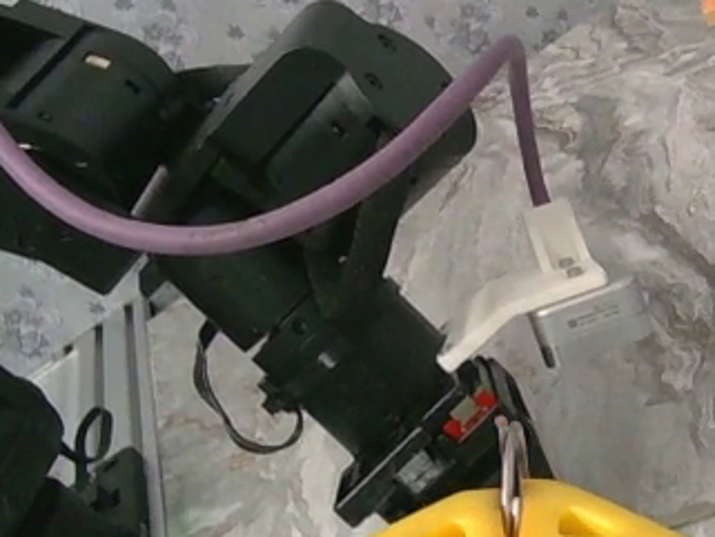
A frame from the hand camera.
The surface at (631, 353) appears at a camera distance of 42.3cm.
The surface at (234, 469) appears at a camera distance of 53.7cm.
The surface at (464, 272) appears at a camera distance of 55.4cm.
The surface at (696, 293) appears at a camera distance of 42.6cm.
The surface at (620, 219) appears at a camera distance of 50.3cm.
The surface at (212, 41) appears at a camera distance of 71.7cm.
